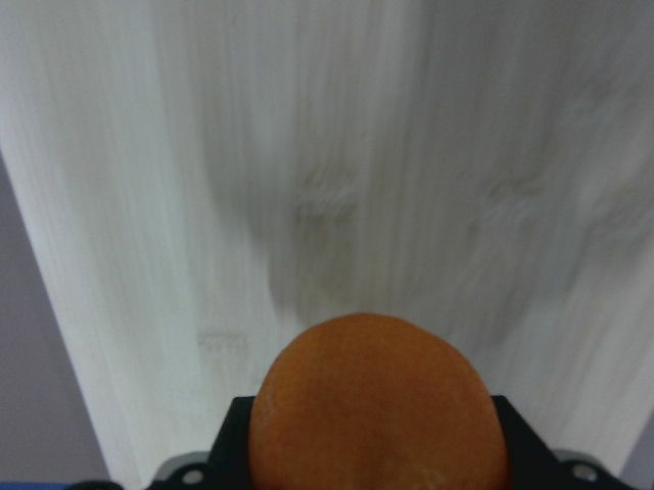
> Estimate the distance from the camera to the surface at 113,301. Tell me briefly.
Approximately 17.6 cm.
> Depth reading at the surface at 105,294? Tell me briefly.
The surface at 105,294 sits about 17.5 cm away.
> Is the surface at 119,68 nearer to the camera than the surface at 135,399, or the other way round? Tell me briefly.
The surface at 119,68 is the nearer one.
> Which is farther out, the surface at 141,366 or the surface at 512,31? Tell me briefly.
Looks like the surface at 141,366.
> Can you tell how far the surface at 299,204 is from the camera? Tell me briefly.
That's 15.3 cm.
